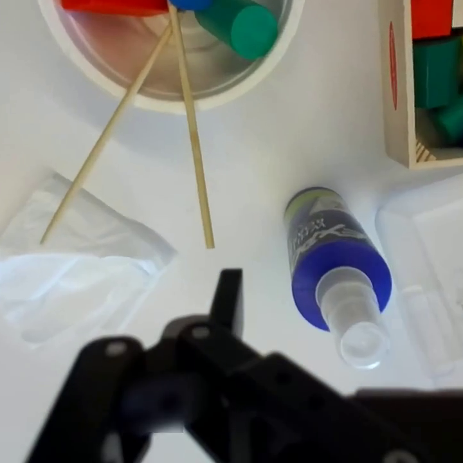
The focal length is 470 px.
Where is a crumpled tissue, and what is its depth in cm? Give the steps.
Position in the image: (72, 257)
Edge pixels: (7, 226), (130, 315)
Size in pixels = sqrt((130 - 7)**2 + (315 - 226)**2) = 152 px
Physical size ~ 11.2 cm
Depth = focal length * physical size / size in pixels = 470 * 11.2 / 152 = 34.6 cm
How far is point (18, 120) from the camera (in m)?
0.338
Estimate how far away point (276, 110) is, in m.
0.341
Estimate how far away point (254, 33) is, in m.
0.271
